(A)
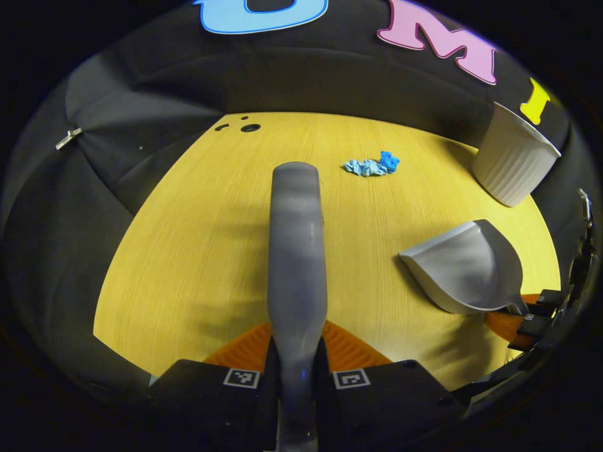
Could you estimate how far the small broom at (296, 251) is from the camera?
Approx. 11.2cm
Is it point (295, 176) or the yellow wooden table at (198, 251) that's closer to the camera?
Point (295, 176)
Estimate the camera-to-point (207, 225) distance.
Approx. 28.0cm
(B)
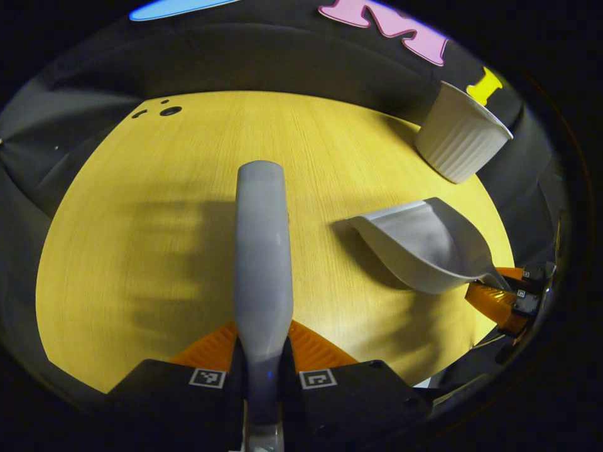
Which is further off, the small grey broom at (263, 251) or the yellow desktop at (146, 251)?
The yellow desktop
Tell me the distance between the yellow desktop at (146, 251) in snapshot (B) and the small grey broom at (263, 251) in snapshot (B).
Approx. 15.6cm
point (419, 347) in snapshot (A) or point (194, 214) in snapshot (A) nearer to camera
Point (419, 347) in snapshot (A)
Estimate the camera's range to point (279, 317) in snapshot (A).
Approx. 9.8cm
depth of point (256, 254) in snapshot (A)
Approx. 25.2cm
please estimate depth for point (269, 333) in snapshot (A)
Approx. 11.1cm
